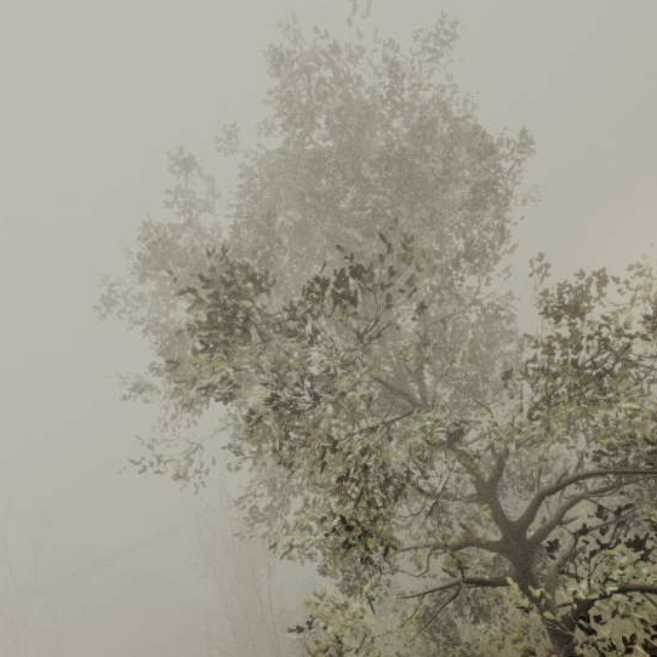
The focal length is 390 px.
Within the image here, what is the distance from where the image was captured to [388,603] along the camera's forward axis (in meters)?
23.1

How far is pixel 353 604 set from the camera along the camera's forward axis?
6347 mm

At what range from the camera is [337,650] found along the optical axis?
201 inches

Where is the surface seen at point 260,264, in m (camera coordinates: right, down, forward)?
(-1.26, -1.19, 7.23)

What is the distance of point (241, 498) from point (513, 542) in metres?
6.63

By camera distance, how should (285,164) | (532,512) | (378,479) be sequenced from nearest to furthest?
1. (378,479)
2. (532,512)
3. (285,164)

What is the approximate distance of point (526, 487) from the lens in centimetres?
1050

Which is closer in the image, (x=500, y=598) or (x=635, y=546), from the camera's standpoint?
(x=635, y=546)

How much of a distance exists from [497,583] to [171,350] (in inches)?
317

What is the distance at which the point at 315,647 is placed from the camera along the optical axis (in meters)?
18.3

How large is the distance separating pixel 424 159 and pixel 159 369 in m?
7.31

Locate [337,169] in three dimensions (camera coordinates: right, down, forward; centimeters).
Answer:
(20, -344, 837)

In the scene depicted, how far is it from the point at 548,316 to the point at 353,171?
15.5 ft

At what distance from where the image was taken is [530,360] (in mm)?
7337

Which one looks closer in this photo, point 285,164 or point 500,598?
point 285,164

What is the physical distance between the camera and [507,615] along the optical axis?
45.7 feet

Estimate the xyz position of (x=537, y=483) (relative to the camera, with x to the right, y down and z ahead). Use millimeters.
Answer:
(4208, 3093, 7691)

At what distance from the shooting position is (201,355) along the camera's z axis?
4.51 meters

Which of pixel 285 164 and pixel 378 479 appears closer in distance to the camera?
pixel 378 479

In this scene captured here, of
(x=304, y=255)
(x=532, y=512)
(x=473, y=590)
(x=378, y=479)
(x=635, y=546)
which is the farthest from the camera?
(x=473, y=590)
